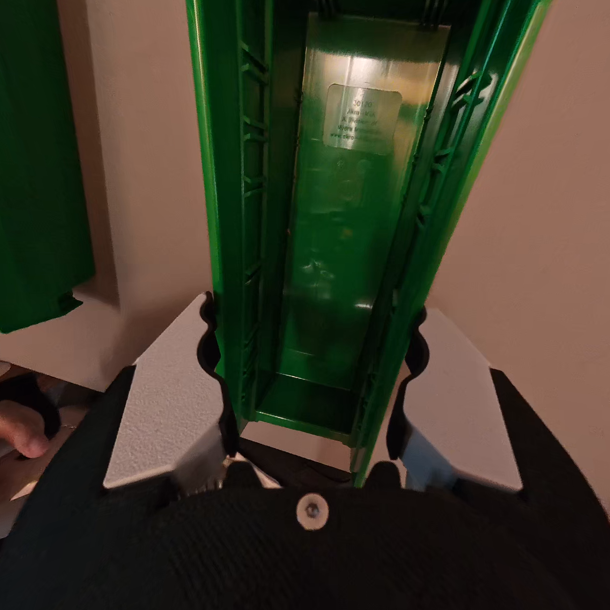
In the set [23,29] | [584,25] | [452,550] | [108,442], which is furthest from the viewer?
[23,29]

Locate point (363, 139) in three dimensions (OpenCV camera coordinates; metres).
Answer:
(0.034, -0.095, 0.164)

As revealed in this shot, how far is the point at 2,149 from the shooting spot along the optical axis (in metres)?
0.191

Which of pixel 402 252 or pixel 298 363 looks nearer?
pixel 402 252

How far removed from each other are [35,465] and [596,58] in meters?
0.464

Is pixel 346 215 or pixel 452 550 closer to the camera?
pixel 452 550

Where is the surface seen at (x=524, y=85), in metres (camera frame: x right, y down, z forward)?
(0.139, -0.138, 0.178)

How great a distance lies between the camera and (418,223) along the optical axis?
13.5 centimetres

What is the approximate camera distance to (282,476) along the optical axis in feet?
1.350

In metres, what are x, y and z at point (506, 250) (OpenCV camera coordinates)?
(0.161, -0.043, 0.222)

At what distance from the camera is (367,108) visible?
159mm

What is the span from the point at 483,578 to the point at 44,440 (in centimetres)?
25.7

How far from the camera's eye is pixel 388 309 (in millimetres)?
162

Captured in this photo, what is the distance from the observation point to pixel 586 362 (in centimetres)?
25.0

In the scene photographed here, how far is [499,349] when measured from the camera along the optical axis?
0.260 m

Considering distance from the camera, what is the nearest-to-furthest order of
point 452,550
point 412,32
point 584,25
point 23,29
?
point 452,550 < point 412,32 < point 584,25 < point 23,29

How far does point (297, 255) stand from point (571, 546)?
0.180 metres

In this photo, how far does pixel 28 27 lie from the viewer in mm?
190

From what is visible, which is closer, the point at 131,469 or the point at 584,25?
the point at 131,469

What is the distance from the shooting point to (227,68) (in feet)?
0.354

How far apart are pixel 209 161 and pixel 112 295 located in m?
0.264

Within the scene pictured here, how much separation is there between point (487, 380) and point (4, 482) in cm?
29.1
